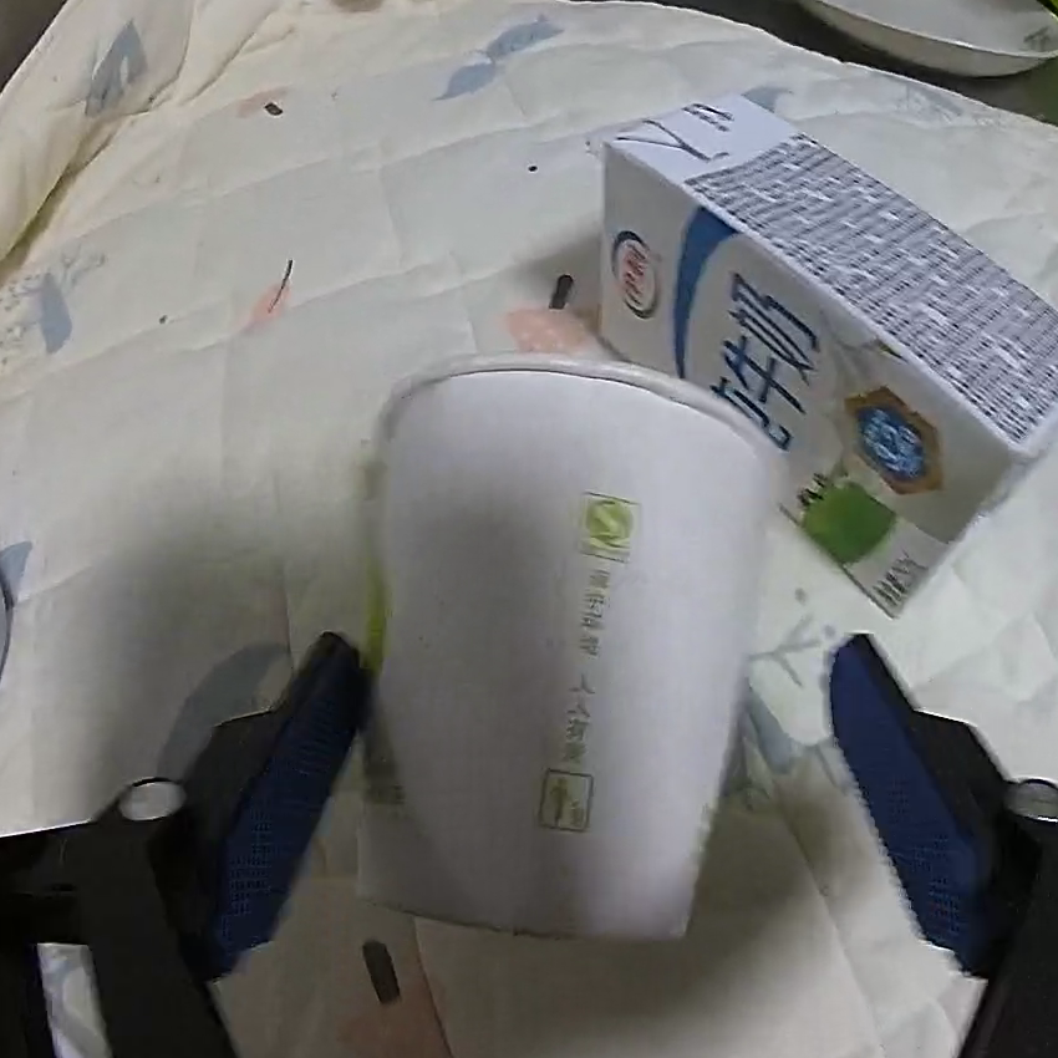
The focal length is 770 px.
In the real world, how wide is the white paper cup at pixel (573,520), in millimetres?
It's about 55 millimetres across.
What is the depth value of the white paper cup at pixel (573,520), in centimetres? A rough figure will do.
11 centimetres from the camera.
